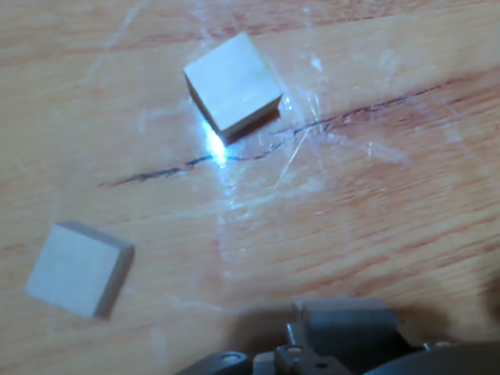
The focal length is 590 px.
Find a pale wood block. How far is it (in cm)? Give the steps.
Pixel: (233, 86)
Edge pixels: (200, 107), (266, 66)
Apparent size = sqrt((266 - 200)^2 + (107 - 66)^2) = 78 px
True size ≈ 3.1 cm
Depth = focal length * true size / apparent size = 590 * 3.1 / 78 = 23.4 cm
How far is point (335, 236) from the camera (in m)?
0.265
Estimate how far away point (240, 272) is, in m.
0.265
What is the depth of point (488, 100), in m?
0.266
